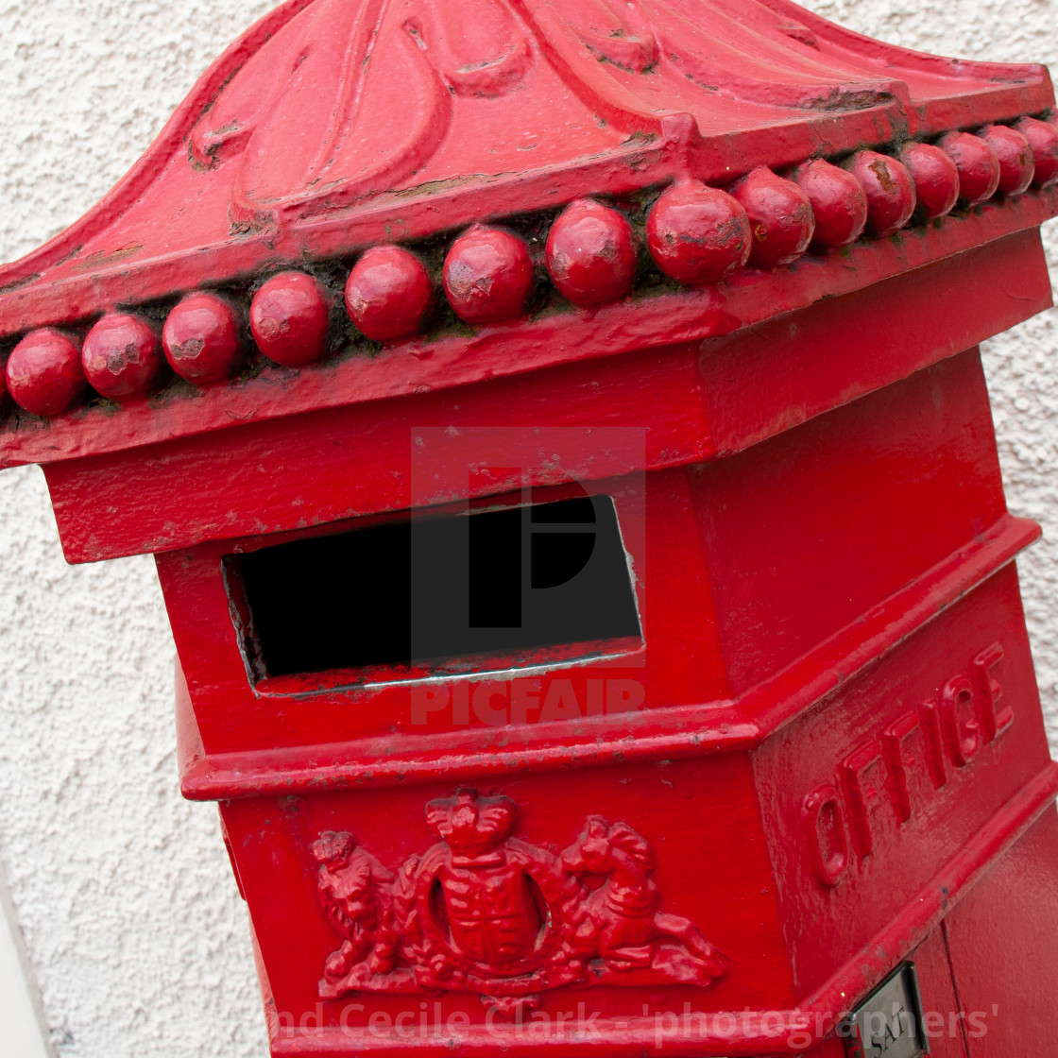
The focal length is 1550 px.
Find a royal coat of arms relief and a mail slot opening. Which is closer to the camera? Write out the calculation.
Royal coat of arms relief: at (503, 910), depth: about 59.7 cm
Mail slot opening: at (441, 590), depth: about 82.6 cm
Depths: 59.7 < 82.6
Answer: royal coat of arms relief
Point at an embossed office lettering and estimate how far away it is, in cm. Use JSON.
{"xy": [902, 766], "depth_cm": 63.8}
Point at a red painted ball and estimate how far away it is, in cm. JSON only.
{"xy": [697, 232], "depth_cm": 50.1}
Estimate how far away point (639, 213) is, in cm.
51.7
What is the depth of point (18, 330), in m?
0.56
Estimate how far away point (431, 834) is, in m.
0.61
